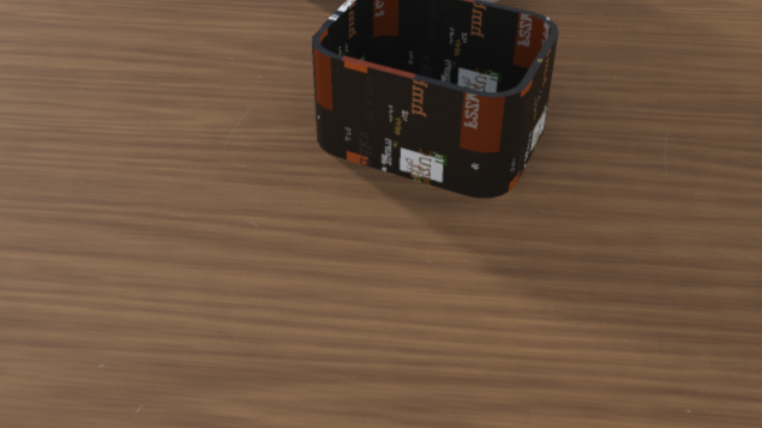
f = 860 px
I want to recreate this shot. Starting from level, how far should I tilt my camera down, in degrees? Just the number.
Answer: 43
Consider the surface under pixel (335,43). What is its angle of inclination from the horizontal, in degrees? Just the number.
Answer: 90
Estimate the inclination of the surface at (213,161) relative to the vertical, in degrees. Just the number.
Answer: 90
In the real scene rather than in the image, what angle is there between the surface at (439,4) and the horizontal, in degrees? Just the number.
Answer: 90
